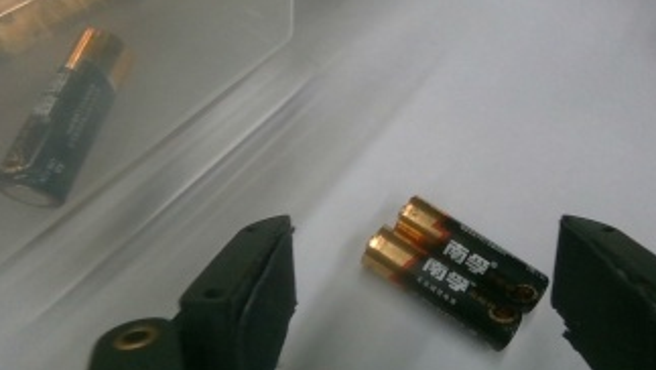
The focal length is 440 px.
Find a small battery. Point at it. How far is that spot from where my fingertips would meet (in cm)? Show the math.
Where the fingertips would meet: pixel (419, 249), depth ≈ 11.4 cm
Small battery: pixel (419, 271), depth ≈ 13.1 cm
Forward = object depth - fingertip depth = 13.1 - 11.4 = 1.7 cm
Right of the fingertips ≈ 0.2 cm
Down from the fingertips ≈ 0.8 cm
Total distance = √(forward² + right² + down²) = √(1.7² + 0.2² + 0.8²) = 1.9 cm
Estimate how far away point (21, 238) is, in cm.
12.8
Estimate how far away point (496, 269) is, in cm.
13.3
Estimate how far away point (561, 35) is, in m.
0.21
